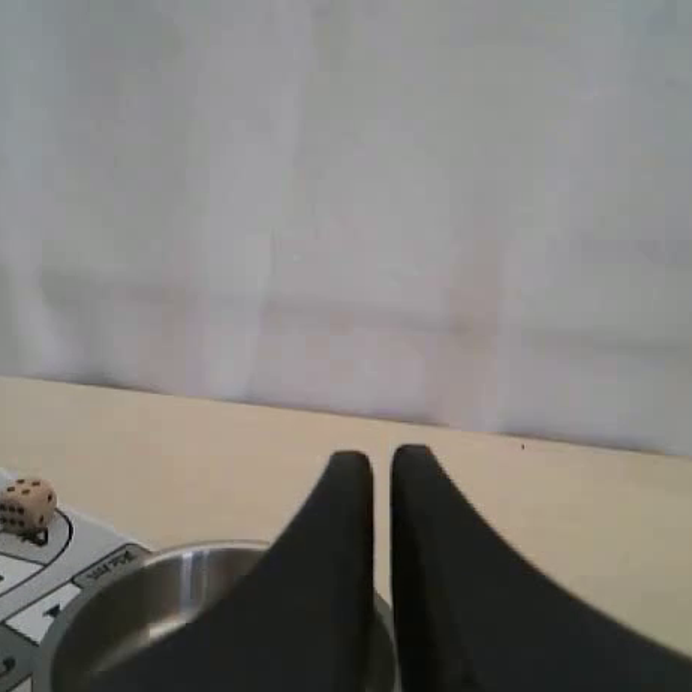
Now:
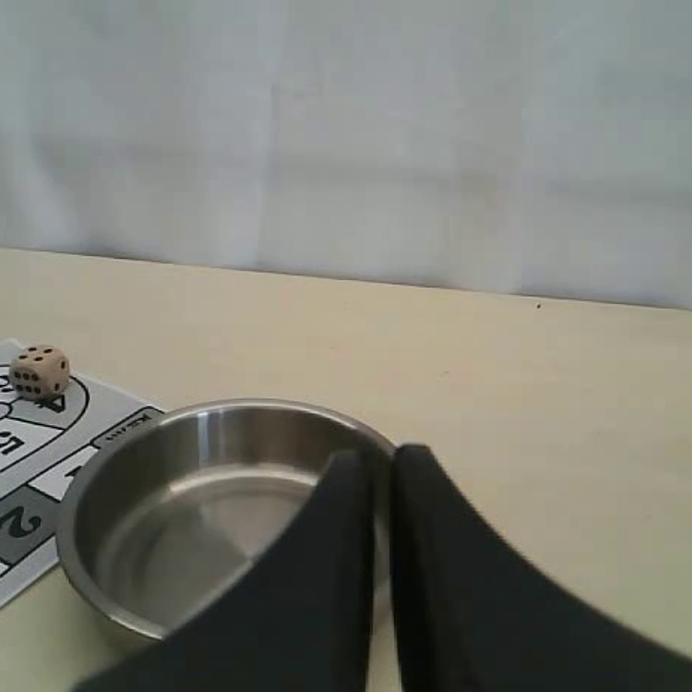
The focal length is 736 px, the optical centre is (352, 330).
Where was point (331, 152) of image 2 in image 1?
[325, 293]
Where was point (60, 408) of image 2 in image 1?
[43, 542]
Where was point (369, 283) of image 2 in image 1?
[356, 420]
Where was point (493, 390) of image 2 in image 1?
hidden
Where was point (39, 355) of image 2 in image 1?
[27, 488]
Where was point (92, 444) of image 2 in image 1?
[72, 581]
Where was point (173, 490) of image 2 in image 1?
[151, 634]
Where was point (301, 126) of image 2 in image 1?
[297, 269]
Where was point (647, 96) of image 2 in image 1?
[621, 255]
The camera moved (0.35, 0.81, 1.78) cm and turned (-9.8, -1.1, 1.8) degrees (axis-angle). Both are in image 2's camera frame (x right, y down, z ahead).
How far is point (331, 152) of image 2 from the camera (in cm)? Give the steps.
Match in image 1: (325, 293)
Lens distortion: small
Without the rotation = (325, 293) rotated by (9.8, 1.1, -1.8) degrees = (336, 165)
Parallax in y = 165 − 152 = 13 px
Pixels from centre = 165 − 330 = -165 px
Depth = (focal length × move down − pixels from centre × move ahead) ÷ parallax = (736 × 0.81 − (-165) × 1.78) ÷ 13 = (596.16 − (-293.7)) ÷ 13 = 889.86 ÷ 13 = 68.5 cm
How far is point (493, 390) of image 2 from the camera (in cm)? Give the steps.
Match in image 1: hidden, so can't triangulate
Estimated depth ≈ 56.2 cm
